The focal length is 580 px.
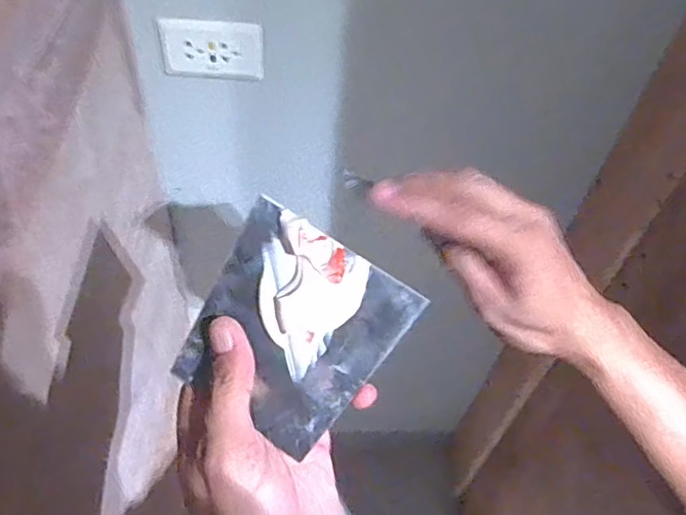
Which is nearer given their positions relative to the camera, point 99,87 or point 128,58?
point 99,87

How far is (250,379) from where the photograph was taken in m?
0.274

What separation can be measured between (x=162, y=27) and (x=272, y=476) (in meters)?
0.565

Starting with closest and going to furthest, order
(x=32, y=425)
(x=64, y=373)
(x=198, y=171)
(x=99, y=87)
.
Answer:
(x=32, y=425)
(x=64, y=373)
(x=99, y=87)
(x=198, y=171)

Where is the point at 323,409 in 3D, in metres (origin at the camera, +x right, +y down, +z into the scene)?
(-0.010, 0.074, 0.278)

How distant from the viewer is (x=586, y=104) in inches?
32.04

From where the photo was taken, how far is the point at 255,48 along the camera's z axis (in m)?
0.684

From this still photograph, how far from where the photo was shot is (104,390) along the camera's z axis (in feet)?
1.951

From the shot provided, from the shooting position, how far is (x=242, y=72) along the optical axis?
700mm

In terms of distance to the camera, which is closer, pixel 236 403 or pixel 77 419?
pixel 236 403

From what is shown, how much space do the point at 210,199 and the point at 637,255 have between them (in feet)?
1.978

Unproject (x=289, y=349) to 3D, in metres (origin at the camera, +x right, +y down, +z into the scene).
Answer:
(-0.026, 0.045, 0.283)

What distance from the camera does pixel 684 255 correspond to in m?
0.649

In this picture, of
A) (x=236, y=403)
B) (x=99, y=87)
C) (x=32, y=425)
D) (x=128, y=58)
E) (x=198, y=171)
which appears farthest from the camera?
(x=198, y=171)

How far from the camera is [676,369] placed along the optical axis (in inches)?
15.05

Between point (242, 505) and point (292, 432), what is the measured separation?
0.137 ft

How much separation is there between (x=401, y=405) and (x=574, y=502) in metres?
0.660

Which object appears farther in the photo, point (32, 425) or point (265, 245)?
point (32, 425)

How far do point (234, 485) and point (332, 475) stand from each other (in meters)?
0.073

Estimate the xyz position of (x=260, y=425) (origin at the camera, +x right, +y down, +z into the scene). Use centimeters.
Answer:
(-4.0, 8.2, 28.1)

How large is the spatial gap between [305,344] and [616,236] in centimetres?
66.0

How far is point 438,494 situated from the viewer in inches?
58.38

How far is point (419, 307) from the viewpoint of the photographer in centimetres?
27.7
